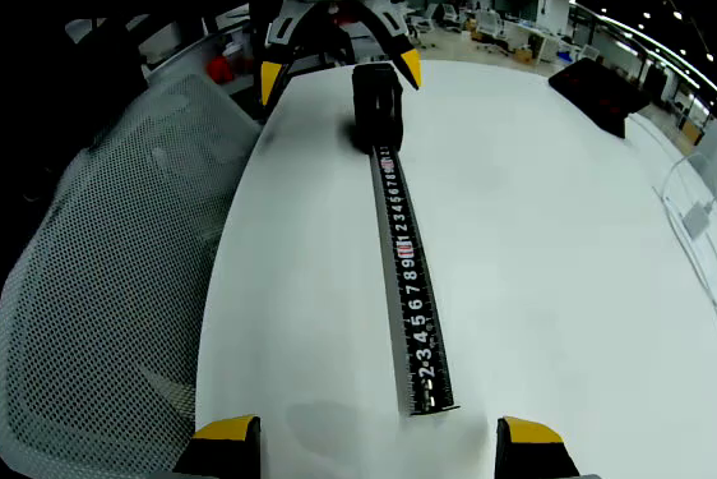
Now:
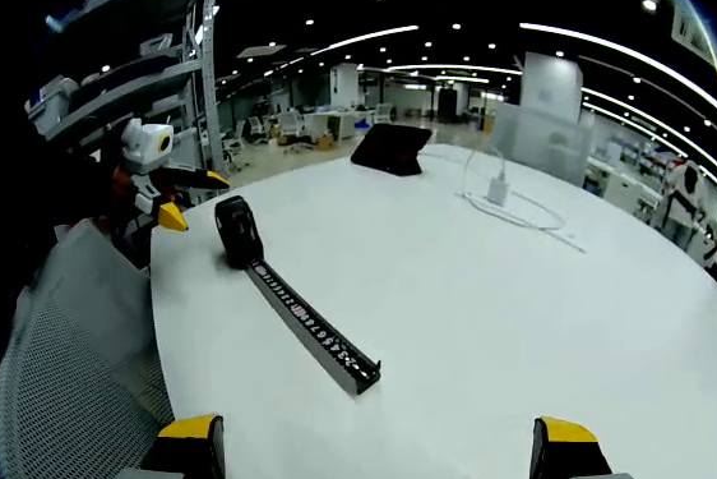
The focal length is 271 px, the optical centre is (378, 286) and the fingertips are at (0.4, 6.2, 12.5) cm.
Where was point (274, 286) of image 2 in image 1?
[393, 195]
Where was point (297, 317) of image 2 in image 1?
[398, 258]
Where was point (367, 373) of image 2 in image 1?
[436, 401]
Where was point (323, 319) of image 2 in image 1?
[428, 282]
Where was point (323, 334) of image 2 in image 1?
[417, 304]
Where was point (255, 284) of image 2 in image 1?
[373, 179]
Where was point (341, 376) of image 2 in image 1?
[403, 378]
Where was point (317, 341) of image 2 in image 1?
[402, 311]
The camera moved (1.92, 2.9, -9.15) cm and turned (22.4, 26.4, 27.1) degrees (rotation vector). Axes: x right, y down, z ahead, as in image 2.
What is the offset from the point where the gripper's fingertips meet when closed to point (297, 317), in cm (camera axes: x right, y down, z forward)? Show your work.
Match in image 1: (398, 258)
Lens distortion: small
With the camera's turn undone = (398, 258) rotated by (-22.4, -26.4, -27.1) degrees = (279, 392)
Shift in y = 392 - 317 = 75 px
Pixels from centre = 392 - 286 = 106 px
Depth = (focal length * move down - pixels from centre * move ahead) / shift = (271 * 2.9 - 106 * (-9.15)) / 75 = (785.9 - (-969.9)) / 75 = 1755.8 / 75 = 23.4 cm
Right of the camera ≈ -7.2 cm
Down from the camera ≈ 2.8 cm
Offset = (right, down, depth) - fingertips = (-7.2, 2.8, 23.4) - (0.4, 6.2, 12.5) = (-7.6, -3.4, 10.9) cm
Between the fingers? no
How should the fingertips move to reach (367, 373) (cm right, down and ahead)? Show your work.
Match in image 1: (436, 401)
Lens distortion: small
With the camera's turn undone = (436, 401) rotated by (-22.4, -26.4, -27.1) degrees = (397, 526)
Shift in y = 526 - 373 = 153 px
Pixels from centre = 526 - 286 = 240 px
Depth = (focal length * move down - pixels from centre * move ahead) / shift = (271 * 2.9 - 240 * (-9.15)) / 153 = (785.9 - (-2196)) / 153 = 2981.9 / 153 = 19.5 cm
Right of the camera ≈ -0.8 cm
Down from the camera ≈ 6.5 cm
Offset = (right, down, depth) - fingertips = (-0.8, 6.5, 19.5) - (0.4, 6.2, 12.5) = (-1.2, 0.3, 7.0) cm
Between the fingers? no
